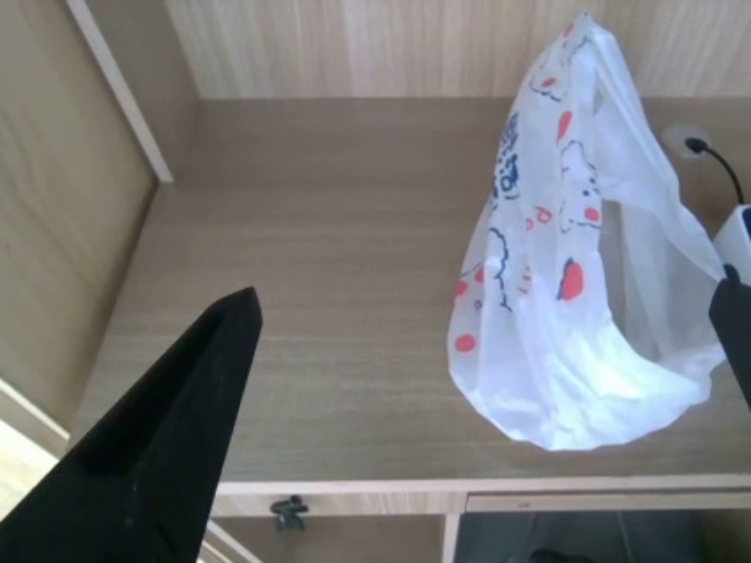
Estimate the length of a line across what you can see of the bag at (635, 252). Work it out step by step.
Physical span: about 20.7 cm
Edges: (485, 208), (719, 277)
Apparent span = sqrt((719 - 485)^2 + (277 - 208)^2) = 244 px
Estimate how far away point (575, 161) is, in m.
0.422
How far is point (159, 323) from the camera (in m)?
0.521
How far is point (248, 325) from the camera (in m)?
0.118
